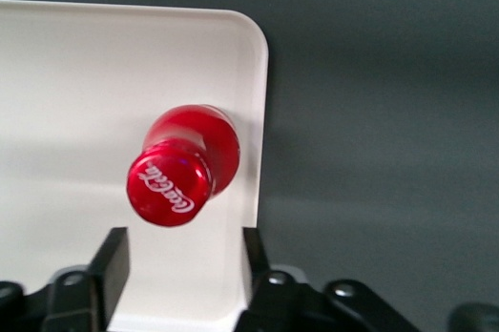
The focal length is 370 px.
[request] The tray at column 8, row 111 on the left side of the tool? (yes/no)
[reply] yes
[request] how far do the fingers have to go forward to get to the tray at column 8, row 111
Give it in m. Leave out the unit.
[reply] 0.159
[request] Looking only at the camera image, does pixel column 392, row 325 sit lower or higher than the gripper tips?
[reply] lower
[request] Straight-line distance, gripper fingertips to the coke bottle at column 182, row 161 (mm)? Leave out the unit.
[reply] 52
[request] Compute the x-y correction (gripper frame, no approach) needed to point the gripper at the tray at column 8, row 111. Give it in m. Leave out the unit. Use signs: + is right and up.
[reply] [-0.155, 0.041]
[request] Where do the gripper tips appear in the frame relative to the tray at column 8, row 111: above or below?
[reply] below
